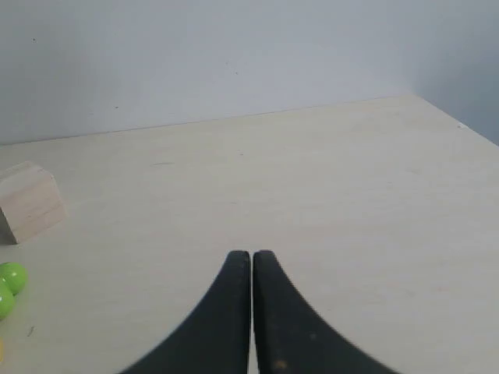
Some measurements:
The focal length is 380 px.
Tell me how far into the scene the wooden cube near [29, 202] sits, measured from the camera. Answer: Its depth is about 42.7 cm.
Compared with the jaws, is the wooden cube near [29, 202] on the left or the right? Answer: For the wooden cube near [29, 202], it's left.
